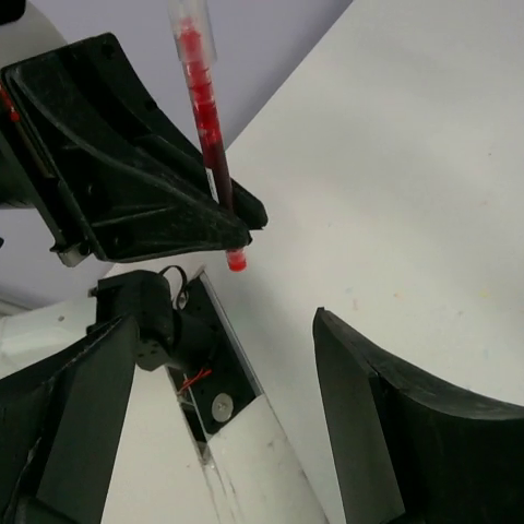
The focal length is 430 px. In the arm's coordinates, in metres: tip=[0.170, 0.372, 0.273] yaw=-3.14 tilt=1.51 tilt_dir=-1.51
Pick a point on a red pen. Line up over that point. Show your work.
Red pen: pixel (192, 35)
Spot straight below the gripper: (464, 443)
Error right in the image ≈ 0.030 m (as if seen from straight overhead; perspective puts the point's pixel left of the landing spot)
Error up in the image ≈ 0.080 m
Image right, in the arm's axes = (cos(yaw), sin(yaw)) = (cos(-3.14), sin(-3.14)) = (-1.000, -0.002)
Image up, in the arm's axes = (-sin(yaw), cos(yaw)) = (0.002, -1.000)
Move = error right × image right + error up × image up = 0.030 × (-1.000, -0.002) + 0.080 × (0.002, -1.000) = (-0.030, -0.080) m
Goal = tip + move = (0.170, 0.372) + (-0.030, -0.080) = (0.140, 0.292) m
Length of the move = √((-0.030)² + (-0.080)²) = 0.085 m
Lined up already (within 0.02 m)? 0.085 ≥ 0.02, so no
